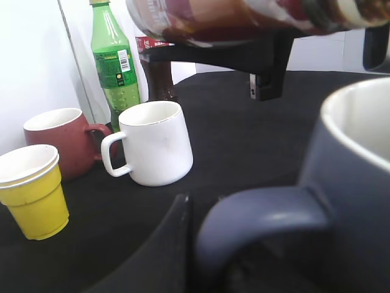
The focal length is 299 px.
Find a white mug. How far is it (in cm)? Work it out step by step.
Position in the image: (155, 144)
Opposite edges: (102, 154), (188, 137)
Apparent size = sqrt((188 - 102)^2 + (154 - 137)^2) = 88 px
Actual size ≈ 11.1 cm
Distance = focal length * actual size / apparent size = 299 * 11.1 / 88 = 37.7 cm
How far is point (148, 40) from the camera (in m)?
0.561
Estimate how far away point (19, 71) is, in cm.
45.5
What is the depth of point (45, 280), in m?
0.269
